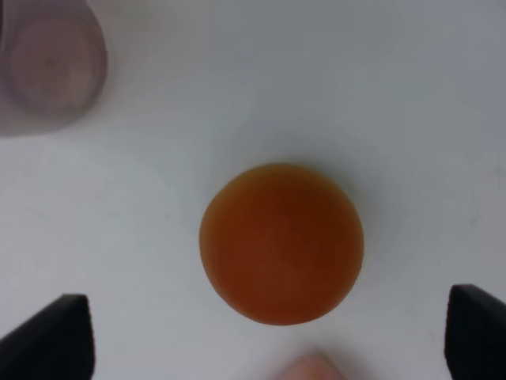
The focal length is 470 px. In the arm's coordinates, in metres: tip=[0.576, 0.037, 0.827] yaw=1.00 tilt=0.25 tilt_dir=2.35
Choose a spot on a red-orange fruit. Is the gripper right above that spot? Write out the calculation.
Red-orange fruit: pixel (281, 237)
Going straight down, the gripper lands at: (253, 245)
Gap right in the picture ≈ 0.011 m
Gap up in the picture ≈ 0.003 m
Picture right, in the arm's axes = (cos(yaw), sin(yaw)) = (cos(1.00), sin(1.00)) = (0.540, 0.841)
Picture up, in the arm's axes = (-sin(yaw), cos(yaw)) = (-0.841, 0.540)
Move = gap right × picture right + gap up × picture up = 0.011 × (0.540, 0.841) + 0.003 × (-0.841, 0.540) = (0.003, 0.011) m
New position = tip + move = (0.576, 0.037) + (0.003, 0.011) = (0.579, 0.048) m
Length of the move = √(0.003² + 0.011²) = 0.011 m
Lined up (within 0.02 m)? 0.011 < 0.02, so yes
